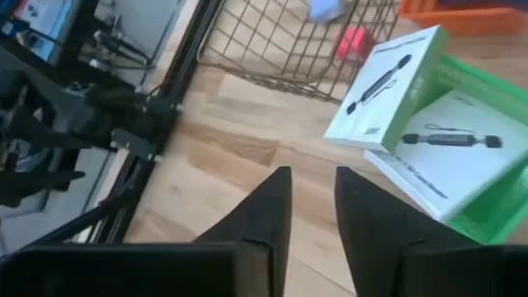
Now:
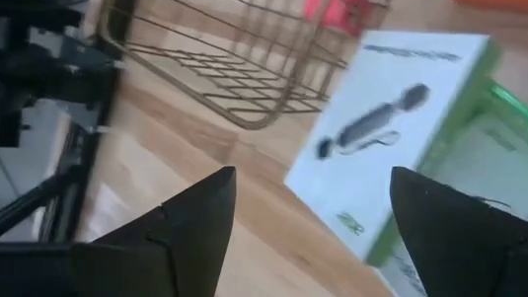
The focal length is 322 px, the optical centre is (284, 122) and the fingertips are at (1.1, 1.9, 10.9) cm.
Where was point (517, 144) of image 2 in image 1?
[475, 102]
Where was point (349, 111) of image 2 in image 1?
[366, 85]
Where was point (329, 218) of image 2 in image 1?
[357, 136]
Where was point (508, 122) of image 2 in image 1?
[468, 91]
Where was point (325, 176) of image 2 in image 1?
[353, 119]
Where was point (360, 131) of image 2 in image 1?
[373, 89]
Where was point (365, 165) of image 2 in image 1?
[378, 102]
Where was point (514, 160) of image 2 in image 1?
[473, 110]
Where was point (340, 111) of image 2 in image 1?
[360, 86]
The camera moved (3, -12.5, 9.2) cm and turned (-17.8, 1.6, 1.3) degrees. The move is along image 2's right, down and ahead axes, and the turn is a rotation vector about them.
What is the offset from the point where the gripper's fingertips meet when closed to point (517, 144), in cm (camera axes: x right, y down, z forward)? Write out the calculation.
In image 1: (475, 102)
Lens distortion: small
Corrected for the turn = (475, 102) rotated by (17.8, -1.6, -1.3) degrees = (475, -7)
Disparity in y = -7 - 144 = -151 px
Pixels from centre = -7 - 122 = -129 px
Depth = (focal length * move down - pixels from centre * move ahead) / disparity = (322 * (-12.5) - (-129) * 9.2) / (-151) = (-4025 - (-1186.8)) / (-151) = -2838.2 / (-151) = 18.8 cm
Right of the camera: about 13.8 cm
Down from the camera: about 1.3 cm
Offset = (right, down, depth) - fingertips = (13.8, 1.3, 18.8) - (1.1, 1.9, 10.9) = (12.7, -0.6, 7.9) cm
Is that point where the fingertips would close? no
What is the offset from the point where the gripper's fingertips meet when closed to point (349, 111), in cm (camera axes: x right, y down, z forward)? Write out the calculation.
In image 1: (366, 85)
Lens distortion: small
Corrected for the turn = (366, 85) rotated by (17.8, -1.6, -1.3) degrees = (361, -25)
Disparity in y = -25 - 111 = -136 px
Pixels from centre = -25 - 122 = -147 px
Depth = (focal length * move down - pixels from centre * move ahead) / disparity = (322 * (-12.5) - (-147) * 9.2) / (-136) = (-4025 - (-1352.4)) / (-136) = -2672.6 / (-136) = 19.7 cm
Right of the camera = (x - centre x) * depth / focal length = (349 - 284) * 19.7 / 322 = 4.0 cm
Down from the camera = (y - centre y) * depth / focal length = (111 - 122) * 19.7 / 322 = -0.7 cm
Offset = (right, down, depth) - fingertips = (4.0, -0.7, 19.7) - (1.1, 1.9, 10.9) = (2.9, -2.6, 8.8) cm
Is that point where the fingertips would close? no
